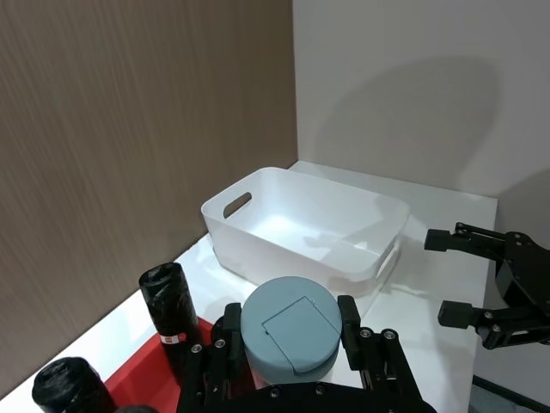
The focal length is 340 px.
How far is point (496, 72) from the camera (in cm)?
61.8
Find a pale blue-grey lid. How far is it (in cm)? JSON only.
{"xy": [290, 323], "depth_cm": 16.6}
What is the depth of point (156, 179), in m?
0.556
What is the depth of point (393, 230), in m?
0.568
